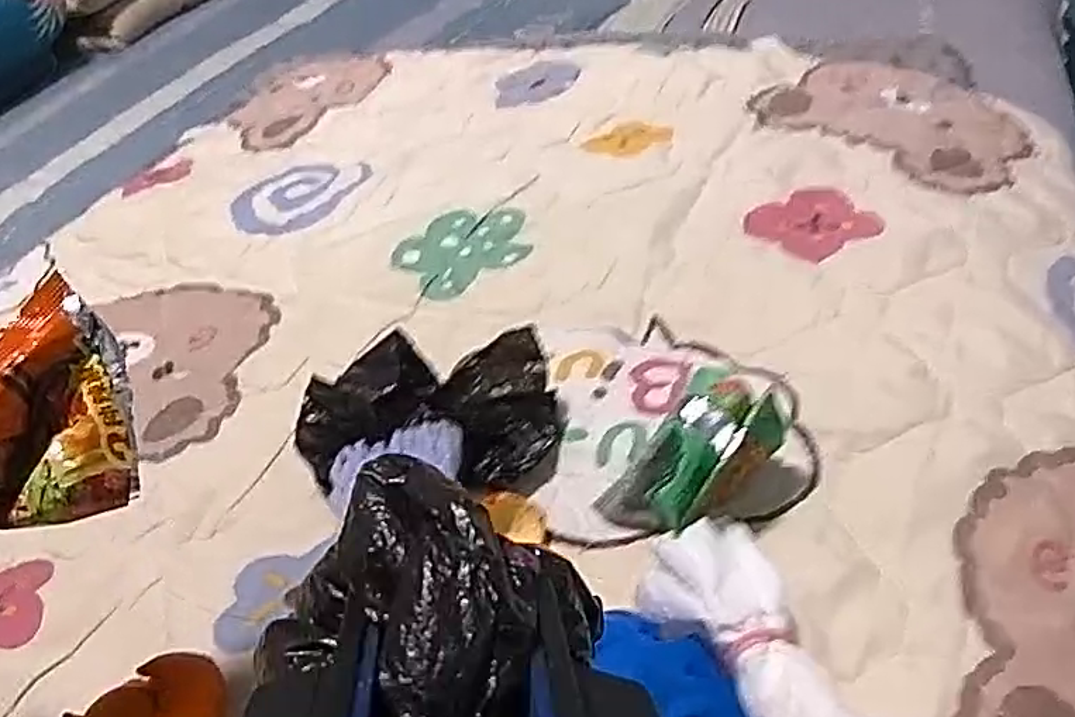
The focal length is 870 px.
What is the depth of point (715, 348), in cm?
44.0
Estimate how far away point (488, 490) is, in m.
0.397
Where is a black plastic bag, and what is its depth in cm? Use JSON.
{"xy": [503, 404], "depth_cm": 41.5}
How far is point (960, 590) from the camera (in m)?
0.286
